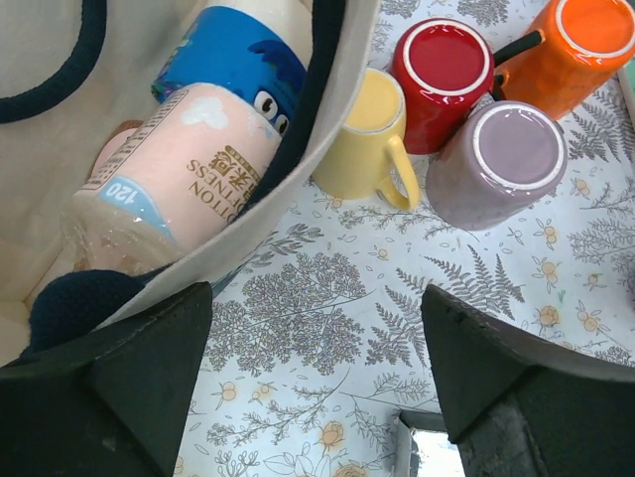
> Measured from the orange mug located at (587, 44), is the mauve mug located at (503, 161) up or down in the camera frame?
Down
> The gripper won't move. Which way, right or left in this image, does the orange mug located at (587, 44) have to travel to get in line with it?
Left
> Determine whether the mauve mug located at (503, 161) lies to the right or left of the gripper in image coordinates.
Right
